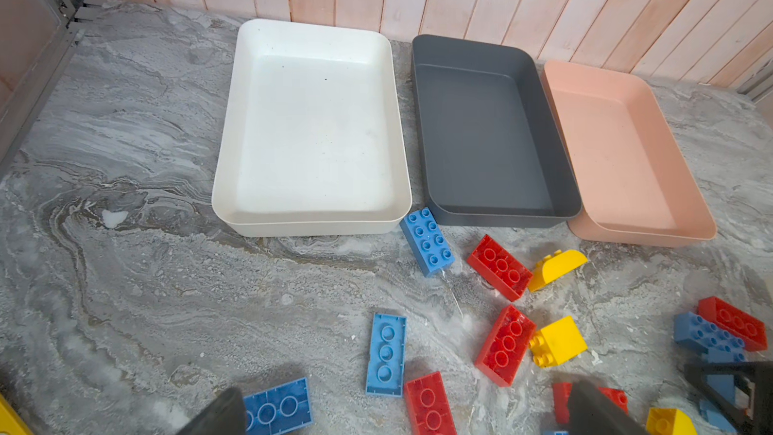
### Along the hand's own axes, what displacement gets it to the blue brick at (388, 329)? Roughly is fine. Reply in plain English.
Using the gripper's own axes, the move from the fingertips to the blue brick at (388, 329) is 14 millimeters to the left, 138 millimeters down and 169 millimeters forward.

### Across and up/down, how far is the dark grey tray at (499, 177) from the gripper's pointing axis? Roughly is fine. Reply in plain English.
Aligning the claw with the dark grey tray at (499, 177) in gripper coordinates takes 123 millimeters to the right and 59 millimeters down.

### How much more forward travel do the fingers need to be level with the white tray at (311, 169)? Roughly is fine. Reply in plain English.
Moving straight along its axis, the tool tip reaches the level of the white tray at (311, 169) after 295 millimeters.

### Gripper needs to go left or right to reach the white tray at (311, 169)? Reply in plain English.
With respect to the fingers, the white tray at (311, 169) is located on the left.

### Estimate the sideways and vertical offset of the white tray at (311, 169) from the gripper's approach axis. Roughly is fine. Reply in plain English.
Aligning the claw with the white tray at (311, 169) in the gripper's frame takes 105 millimeters to the left and 35 millimeters down.

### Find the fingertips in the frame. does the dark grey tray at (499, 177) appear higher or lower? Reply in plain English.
In the frame, the dark grey tray at (499, 177) appears higher than the fingertips.

